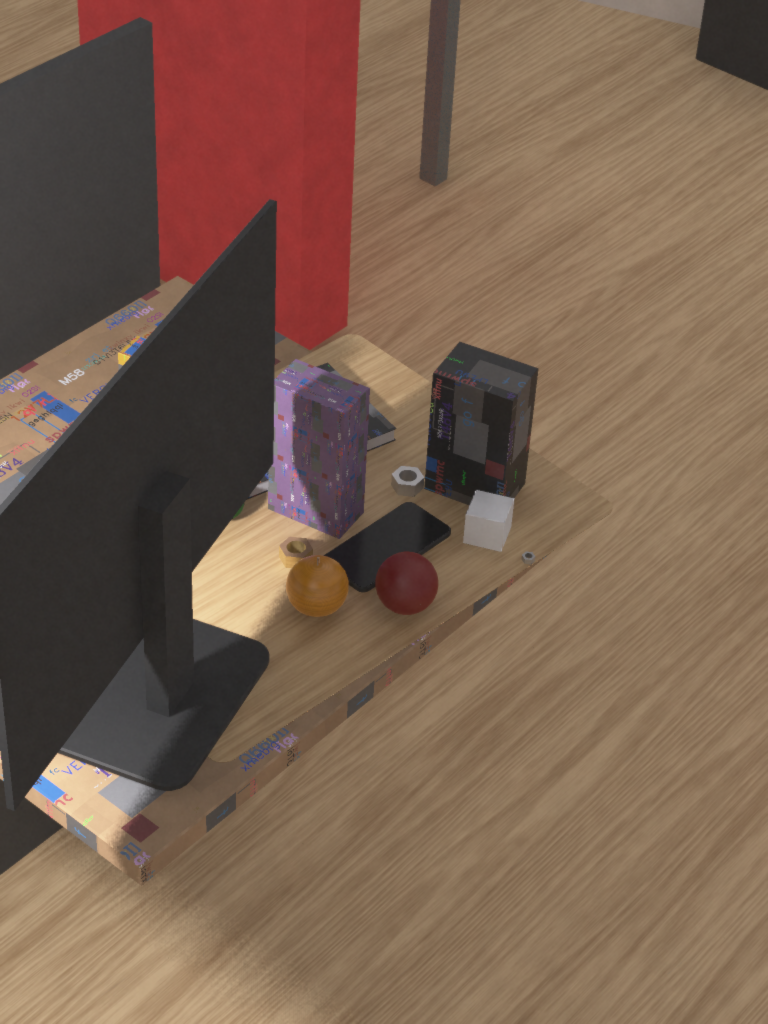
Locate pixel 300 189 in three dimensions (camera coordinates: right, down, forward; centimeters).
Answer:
(-15.1, -58.3, 383.3)

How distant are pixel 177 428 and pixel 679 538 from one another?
1.909 metres

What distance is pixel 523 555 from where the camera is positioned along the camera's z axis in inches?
91.14

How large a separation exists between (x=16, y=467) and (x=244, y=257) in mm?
523

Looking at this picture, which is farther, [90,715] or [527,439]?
[527,439]

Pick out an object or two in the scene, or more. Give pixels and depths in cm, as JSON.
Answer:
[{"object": "nut", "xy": [294, 547], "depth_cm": 230.8}]

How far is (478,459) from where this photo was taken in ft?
7.660

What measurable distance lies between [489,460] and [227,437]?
35.2 cm

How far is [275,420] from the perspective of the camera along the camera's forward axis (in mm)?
2274

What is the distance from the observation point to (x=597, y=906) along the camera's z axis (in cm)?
311.8

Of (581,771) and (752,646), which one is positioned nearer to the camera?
(581,771)

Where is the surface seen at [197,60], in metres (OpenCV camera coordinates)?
(-0.339, -0.820, 3.848)

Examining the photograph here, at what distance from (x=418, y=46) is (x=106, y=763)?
10.737ft

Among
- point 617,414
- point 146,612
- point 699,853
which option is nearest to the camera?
point 146,612

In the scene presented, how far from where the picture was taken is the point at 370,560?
2296 millimetres

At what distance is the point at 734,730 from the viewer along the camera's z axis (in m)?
3.397

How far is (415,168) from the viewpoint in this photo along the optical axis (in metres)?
4.615

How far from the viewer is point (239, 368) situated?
2079 mm
